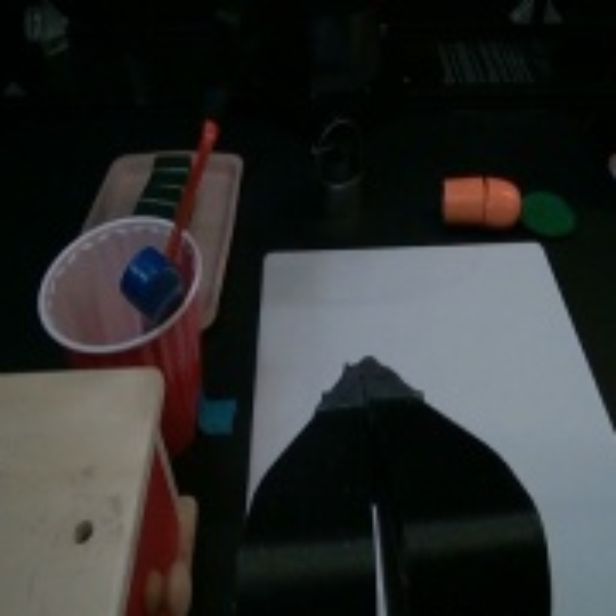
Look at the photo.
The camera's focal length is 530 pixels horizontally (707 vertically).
Give the 3D distance separating pixel (586,323) and pixel (515,227). (Unit: millimetres) Digits only. -> 103
So how far away from us is pixel (210,480) in this picture in millimetres? Digits only. -> 353
Check whether the distance from the camera to pixel (532,323) is below 270 mm. (yes/no) -> no
For pixel (8,501) and pixel (508,100), which is farther from the camera? -> pixel (508,100)
Length of the straight line joining pixel (210,480) and pixel (8,501) in millimetres? Digits only. -> 134
Please report the distance between the lens and pixel (586,323). (Unit: millimetres) Digits only. -> 409
